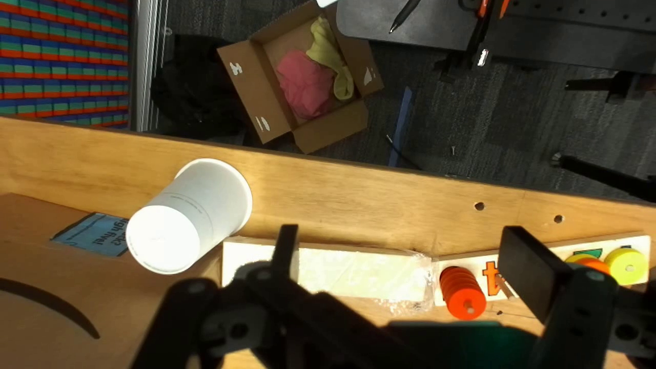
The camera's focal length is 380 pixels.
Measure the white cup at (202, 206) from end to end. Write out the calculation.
Real span: about 12.9 cm
Edges: (142, 265), (238, 172)
Span in pixels = sqrt((238 - 142)^2 + (265 - 172)^2) = 134 px
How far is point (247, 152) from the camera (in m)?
0.387
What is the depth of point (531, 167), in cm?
128.1
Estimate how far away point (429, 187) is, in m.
0.383
